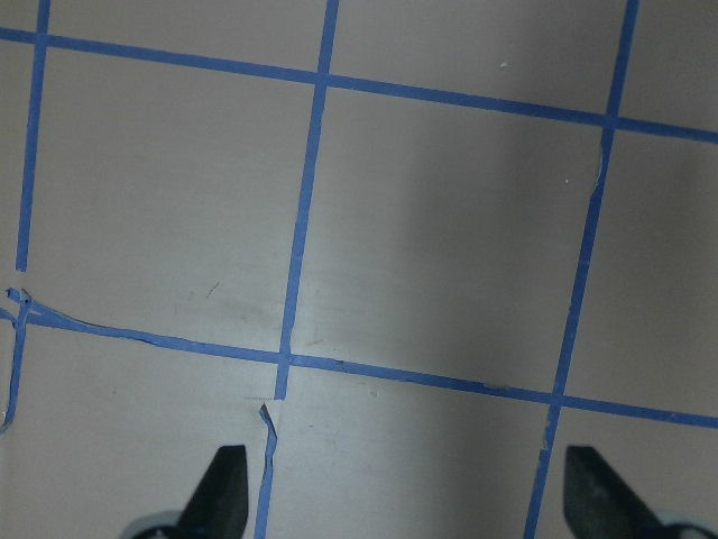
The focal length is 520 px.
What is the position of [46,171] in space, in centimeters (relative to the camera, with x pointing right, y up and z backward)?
(-27.1, 8.3, -44.3)

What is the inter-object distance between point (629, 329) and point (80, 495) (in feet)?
1.68

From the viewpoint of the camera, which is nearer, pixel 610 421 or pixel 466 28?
pixel 466 28

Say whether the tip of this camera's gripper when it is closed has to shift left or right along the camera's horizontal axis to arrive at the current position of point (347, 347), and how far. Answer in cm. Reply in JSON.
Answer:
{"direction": "left", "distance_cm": 2.6}

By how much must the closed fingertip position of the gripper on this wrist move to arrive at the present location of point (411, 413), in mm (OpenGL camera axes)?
(30, -70, -297)

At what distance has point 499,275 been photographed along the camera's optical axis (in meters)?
0.44

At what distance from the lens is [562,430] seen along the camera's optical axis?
45.6 cm

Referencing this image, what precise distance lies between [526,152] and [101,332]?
398 mm

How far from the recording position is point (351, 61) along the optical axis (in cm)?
42.7

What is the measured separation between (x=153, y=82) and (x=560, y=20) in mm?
339

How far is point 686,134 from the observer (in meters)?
0.43

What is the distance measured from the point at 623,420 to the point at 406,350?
0.654 feet

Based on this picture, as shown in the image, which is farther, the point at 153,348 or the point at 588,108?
the point at 153,348

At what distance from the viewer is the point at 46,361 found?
0.46 m

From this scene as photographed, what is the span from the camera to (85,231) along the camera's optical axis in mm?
447

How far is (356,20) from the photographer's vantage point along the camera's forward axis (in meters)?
0.42

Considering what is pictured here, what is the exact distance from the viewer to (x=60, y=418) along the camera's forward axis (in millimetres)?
466

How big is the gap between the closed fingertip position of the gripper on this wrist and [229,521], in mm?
56

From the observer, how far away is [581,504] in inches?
5.27

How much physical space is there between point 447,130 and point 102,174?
0.29 meters

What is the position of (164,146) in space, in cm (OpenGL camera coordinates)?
(-16.8, 10.3, -43.8)

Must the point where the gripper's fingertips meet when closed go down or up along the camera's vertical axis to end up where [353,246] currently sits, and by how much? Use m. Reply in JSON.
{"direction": "up", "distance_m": 0.077}

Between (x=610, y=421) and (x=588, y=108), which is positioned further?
(x=610, y=421)

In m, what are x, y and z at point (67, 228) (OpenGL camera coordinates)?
(-0.256, 0.035, -0.447)

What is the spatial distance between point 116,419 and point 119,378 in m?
0.04
